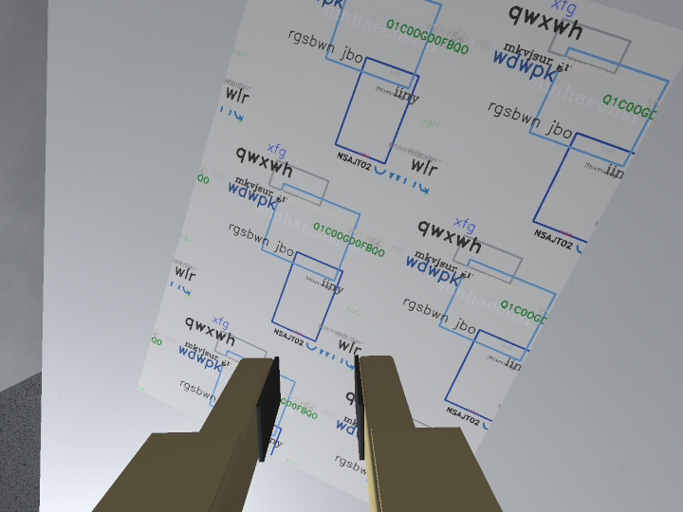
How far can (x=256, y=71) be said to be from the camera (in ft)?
0.79

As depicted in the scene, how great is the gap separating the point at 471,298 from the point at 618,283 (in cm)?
7.2

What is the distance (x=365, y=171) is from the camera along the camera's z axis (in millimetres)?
238

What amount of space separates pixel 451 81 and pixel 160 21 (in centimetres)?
16.4

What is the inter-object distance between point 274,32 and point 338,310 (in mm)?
155

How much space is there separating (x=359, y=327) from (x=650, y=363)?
0.497ft

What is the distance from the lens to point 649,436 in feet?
0.77

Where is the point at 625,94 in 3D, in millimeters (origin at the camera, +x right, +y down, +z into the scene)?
(133, -76, 207)

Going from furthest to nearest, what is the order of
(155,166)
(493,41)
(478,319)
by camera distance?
(155,166), (478,319), (493,41)

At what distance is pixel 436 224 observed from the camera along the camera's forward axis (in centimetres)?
23.6

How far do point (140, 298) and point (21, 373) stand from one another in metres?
0.54

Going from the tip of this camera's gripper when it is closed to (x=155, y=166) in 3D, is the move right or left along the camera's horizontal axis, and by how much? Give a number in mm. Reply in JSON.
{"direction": "left", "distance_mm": 102}

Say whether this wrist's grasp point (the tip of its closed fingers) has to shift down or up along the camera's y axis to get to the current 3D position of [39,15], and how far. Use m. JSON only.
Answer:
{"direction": "up", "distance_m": 0.362}

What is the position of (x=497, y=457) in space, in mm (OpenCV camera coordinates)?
(89, 115, 253)

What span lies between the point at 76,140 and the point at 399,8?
20.5cm

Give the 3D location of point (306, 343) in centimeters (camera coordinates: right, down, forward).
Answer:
(-2.1, 5.2, 26.4)

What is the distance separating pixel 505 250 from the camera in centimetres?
23.1

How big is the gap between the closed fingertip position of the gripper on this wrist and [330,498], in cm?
15.1

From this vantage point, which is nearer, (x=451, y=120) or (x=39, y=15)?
(x=451, y=120)

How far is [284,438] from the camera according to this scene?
279mm

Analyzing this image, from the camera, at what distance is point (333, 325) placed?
25.8 cm

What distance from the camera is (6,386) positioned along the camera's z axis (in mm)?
644

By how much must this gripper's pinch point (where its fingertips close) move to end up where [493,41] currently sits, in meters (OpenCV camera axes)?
(0.083, -0.152, 0.041)

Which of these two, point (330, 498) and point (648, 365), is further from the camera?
point (330, 498)

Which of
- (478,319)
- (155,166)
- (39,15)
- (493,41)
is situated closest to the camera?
(493,41)

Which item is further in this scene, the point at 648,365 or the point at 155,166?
the point at 155,166

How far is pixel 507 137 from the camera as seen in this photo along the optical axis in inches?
8.70
